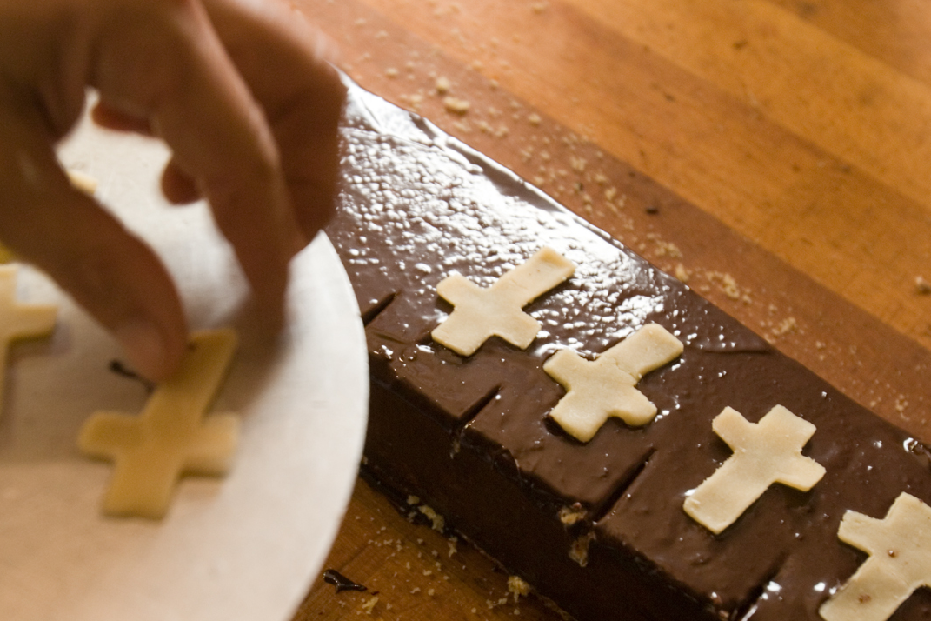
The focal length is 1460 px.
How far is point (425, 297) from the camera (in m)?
0.384
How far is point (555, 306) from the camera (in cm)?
38.5
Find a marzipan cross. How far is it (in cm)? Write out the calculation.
Pixel: (499, 303)
Endpoints: (432, 338), (574, 265)
Size in pixels = √((574 - 432)² + (338 - 265)²) = 160 px
Real size ≈ 4.2 cm
Depth = focal length · real size / size in pixels = 1460 · 4.2 / 160 = 38.3 cm
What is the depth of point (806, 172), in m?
0.489
